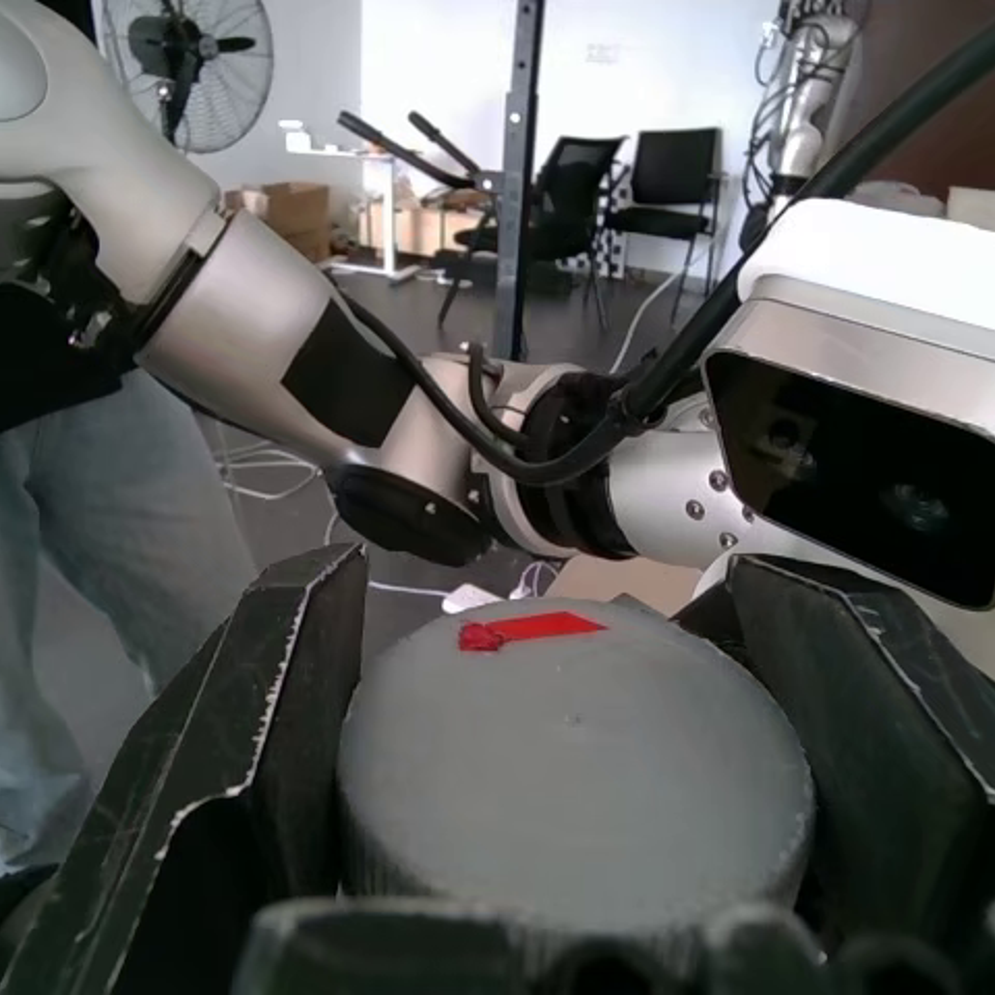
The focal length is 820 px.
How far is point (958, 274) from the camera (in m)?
0.095
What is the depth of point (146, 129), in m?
0.247
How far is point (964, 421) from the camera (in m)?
0.084
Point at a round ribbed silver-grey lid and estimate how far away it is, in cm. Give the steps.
Position in the image: (606, 782)
Endpoints: (340, 783), (809, 783)
Apparent span = 809 - 340 = 469 px
Real span ~ 4.3 cm
Distance from the camera = focal length * real span / apparent span = 820 * 4.3 / 469 = 7.5 cm
